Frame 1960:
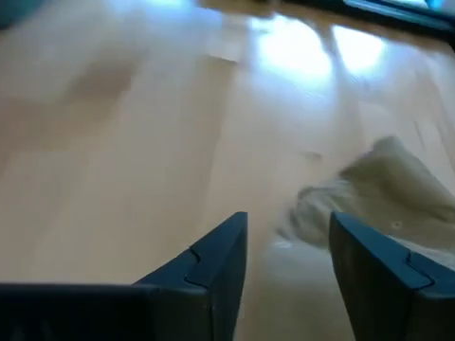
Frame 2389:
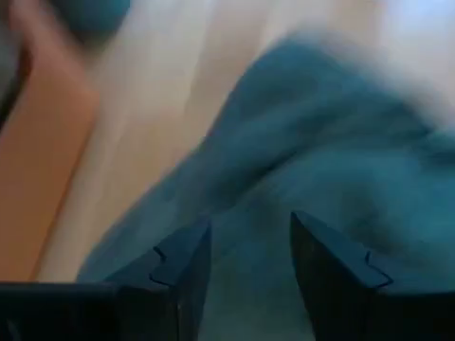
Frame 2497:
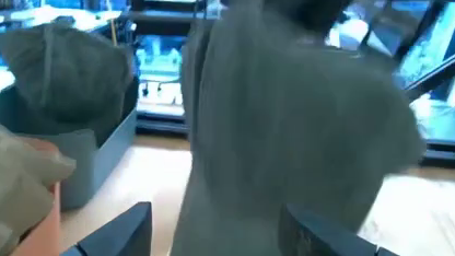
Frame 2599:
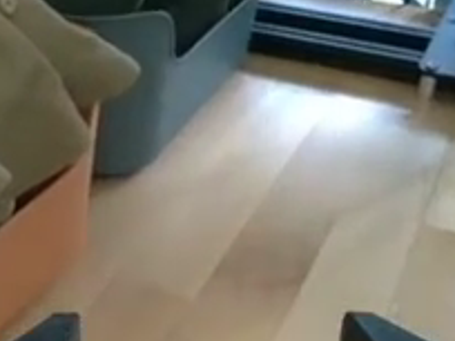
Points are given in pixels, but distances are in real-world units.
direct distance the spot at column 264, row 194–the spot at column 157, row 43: 12.2 cm
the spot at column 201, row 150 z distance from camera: 51.7 cm
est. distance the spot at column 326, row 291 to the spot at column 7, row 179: 19.9 cm
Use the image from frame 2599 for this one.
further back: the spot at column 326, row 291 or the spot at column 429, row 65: The spot at column 429, row 65
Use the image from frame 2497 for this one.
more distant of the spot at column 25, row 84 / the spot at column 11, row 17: The spot at column 11, row 17
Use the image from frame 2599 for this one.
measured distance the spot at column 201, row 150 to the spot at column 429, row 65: 19.9 cm
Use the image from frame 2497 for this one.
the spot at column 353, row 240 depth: 8.0 cm
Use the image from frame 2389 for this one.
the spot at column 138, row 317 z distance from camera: 4.0 cm
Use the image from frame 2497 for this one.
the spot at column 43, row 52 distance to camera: 49.0 cm
